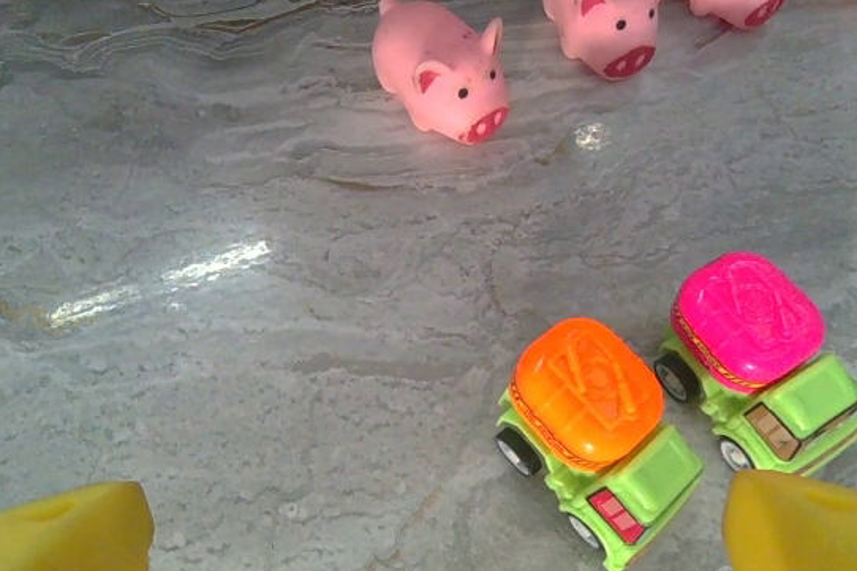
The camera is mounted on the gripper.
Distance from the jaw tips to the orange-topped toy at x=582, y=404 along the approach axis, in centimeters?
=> The orange-topped toy at x=582, y=404: 3.2cm.
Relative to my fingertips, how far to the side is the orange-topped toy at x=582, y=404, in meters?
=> Around 0.030m to the right.
